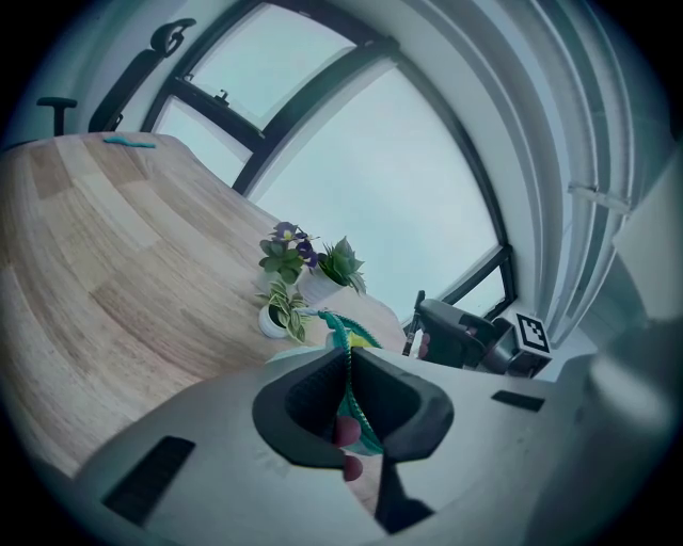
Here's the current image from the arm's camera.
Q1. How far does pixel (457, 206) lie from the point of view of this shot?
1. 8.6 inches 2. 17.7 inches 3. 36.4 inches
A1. 3

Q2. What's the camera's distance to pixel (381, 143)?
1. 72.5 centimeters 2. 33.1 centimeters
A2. 1

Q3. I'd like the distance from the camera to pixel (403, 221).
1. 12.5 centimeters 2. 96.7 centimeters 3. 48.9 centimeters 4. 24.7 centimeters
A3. 2

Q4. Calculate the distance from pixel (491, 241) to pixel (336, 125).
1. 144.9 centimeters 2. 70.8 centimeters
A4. 1

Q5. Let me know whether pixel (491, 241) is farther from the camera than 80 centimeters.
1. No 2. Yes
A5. 2

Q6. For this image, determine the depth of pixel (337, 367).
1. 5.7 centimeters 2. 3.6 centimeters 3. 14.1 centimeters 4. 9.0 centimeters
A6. 4

